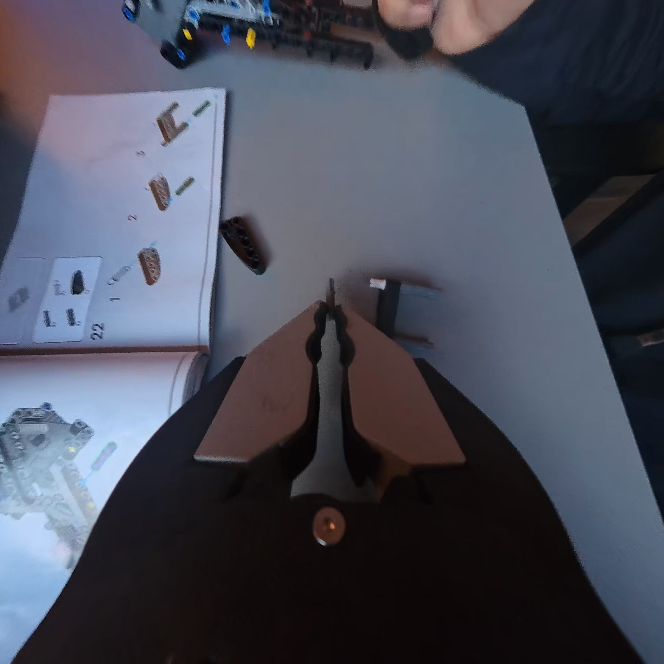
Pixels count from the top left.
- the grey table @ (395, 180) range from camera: 19.2 cm
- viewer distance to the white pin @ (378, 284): 16.2 cm
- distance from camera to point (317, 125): 20.2 cm
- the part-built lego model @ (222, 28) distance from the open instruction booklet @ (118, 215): 14.5 cm
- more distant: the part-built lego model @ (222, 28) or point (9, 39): Point (9, 39)
